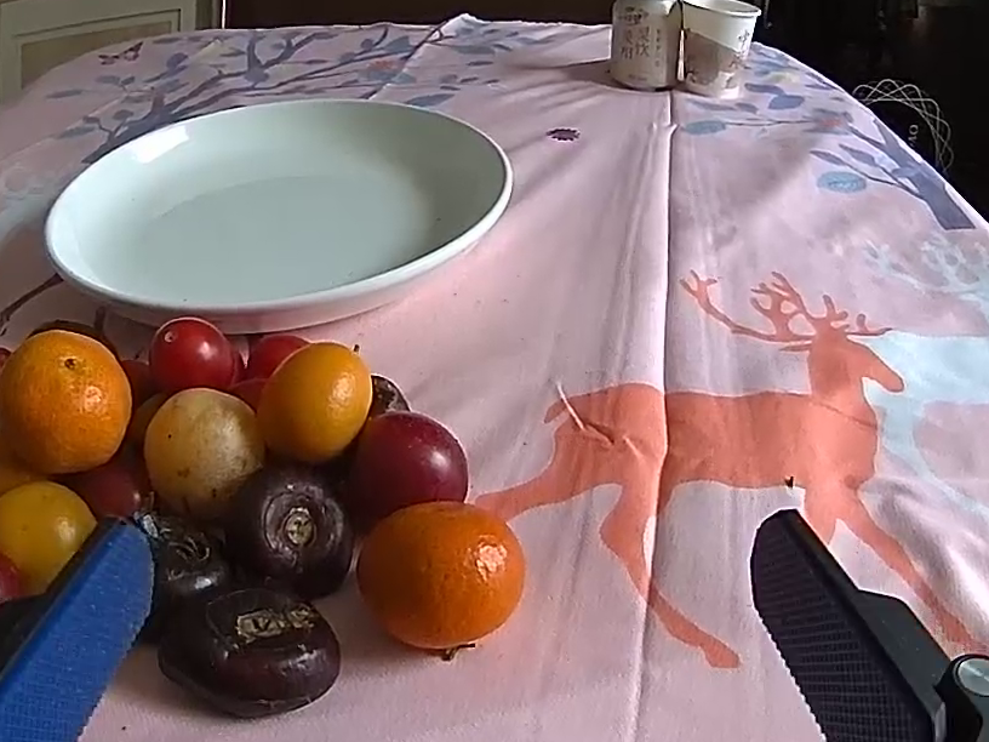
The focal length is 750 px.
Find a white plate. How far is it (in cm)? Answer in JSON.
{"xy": [313, 210], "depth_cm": 42.8}
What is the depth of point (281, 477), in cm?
22.0
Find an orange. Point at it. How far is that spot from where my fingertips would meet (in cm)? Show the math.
Where the fingertips would meet: at (462, 517), depth ≈ 12.9 cm
Orange: at (440, 571), depth ≈ 18.1 cm
Ahead = object depth − fingertip depth = 18.1 − 12.9 = 5.2 cm
Right of the fingertips ≈ -0.5 cm
Down from the fingertips ≈ 2.9 cm
Distance = √(ahead² + right² + down²) = √(5.2² + (-0.5)² + 2.9²) = 6.0 cm
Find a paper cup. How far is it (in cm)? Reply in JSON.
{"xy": [716, 23], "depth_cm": 59.5}
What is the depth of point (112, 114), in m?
0.620
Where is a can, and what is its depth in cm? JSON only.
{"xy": [642, 12], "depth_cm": 61.7}
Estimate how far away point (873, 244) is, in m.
0.396
